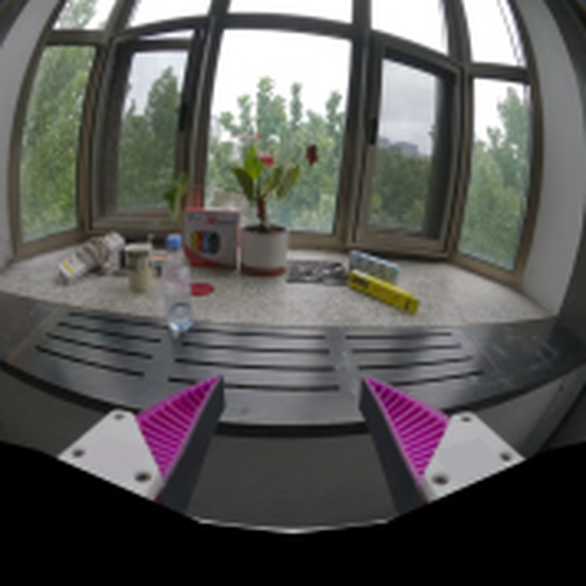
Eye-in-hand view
**Question:** From this vantage point, how far off is the bottle at (179, 291)?
Options: 94 cm | 58 cm
**Answer:** 58 cm

**Question:** how far is the cup at (139, 268) from the bottle at (179, 291) in real life
Options: 12 cm | 18 cm | 27 cm | 41 cm
**Answer:** 27 cm

**Question:** The spot at (324, 90) or the cup at (139, 268): which one is farther away from the camera?
Options: the cup at (139, 268) | the spot at (324, 90)
**Answer:** the spot at (324, 90)

**Question:** Determine whether the spot at (432, 416) or the spot at (347, 248) is closer to the camera.
Options: the spot at (347, 248) | the spot at (432, 416)
**Answer:** the spot at (432, 416)

**Question:** Compared with the spot at (360, 488), is the spot at (367, 265) closer to the camera?
Options: No | Yes
**Answer:** No

**Question:** Give me the range from the camera to the spot at (324, 64).
Options: 357 cm | 664 cm | 103 cm | 191 cm
**Answer:** 103 cm

